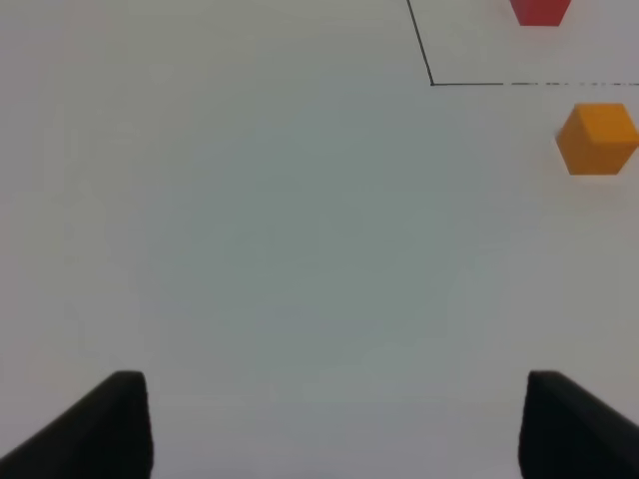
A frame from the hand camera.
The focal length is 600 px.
- How much more forward travel do the fingers need to be level with the orange block at (597, 139), in meters?
- 0.349 meters.
- If the gripper were to line up with the orange block at (597, 139), would it shift left or right?
- Right.
